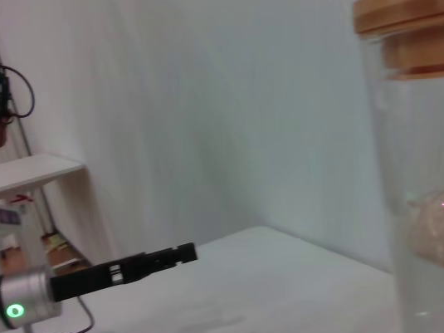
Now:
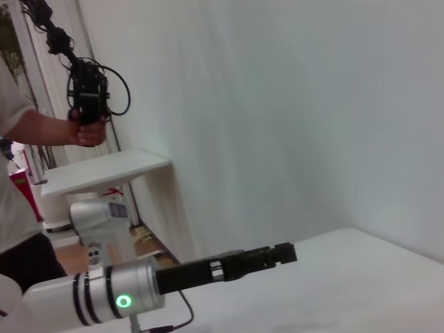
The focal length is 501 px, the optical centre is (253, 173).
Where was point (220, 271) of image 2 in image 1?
[120, 275]
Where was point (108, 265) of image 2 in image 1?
out of view
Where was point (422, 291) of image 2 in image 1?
[320, 283]
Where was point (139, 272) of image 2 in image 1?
[32, 280]
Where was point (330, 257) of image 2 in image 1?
[239, 255]
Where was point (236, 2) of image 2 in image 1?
[143, 4]
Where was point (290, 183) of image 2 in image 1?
[203, 185]
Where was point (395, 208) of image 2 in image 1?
[298, 206]
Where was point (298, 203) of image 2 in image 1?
[211, 204]
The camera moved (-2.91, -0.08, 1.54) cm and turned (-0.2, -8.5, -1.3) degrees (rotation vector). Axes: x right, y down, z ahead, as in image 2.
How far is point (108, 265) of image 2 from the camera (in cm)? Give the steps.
Match in image 1: out of view, so can't triangulate
Estimated depth ~ 51.8 cm
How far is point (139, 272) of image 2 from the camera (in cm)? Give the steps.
Match in image 1: (32, 280)
Lens distortion: small
With the camera's turn undone = (32, 280) rotated by (0.2, 8.5, 1.3) degrees = (114, 269)
Disparity in x = 114 - 139 = -25 px
Pixels from centre = 114 - 253 = -139 px
Depth = (focal length * move right - pixels from centre * move ahead) / disparity = (501 * (-2.91) - (-139) * 1.54) / (-25) = (-1457.91 - (-214.06)) / (-25) = -1243.85 / (-25) = 49.8 cm
